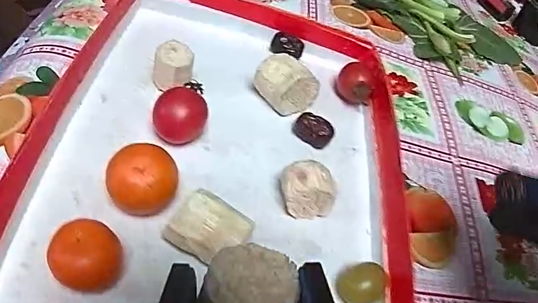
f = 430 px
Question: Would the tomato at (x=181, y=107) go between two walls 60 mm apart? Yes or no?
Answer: yes

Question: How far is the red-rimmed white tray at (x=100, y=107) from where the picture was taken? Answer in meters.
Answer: 0.255 m

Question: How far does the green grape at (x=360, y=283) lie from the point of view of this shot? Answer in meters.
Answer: 0.203 m

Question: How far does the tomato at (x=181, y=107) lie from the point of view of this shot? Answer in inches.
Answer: 9.3 in

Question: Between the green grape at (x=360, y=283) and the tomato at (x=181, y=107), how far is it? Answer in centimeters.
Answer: 13.4 cm

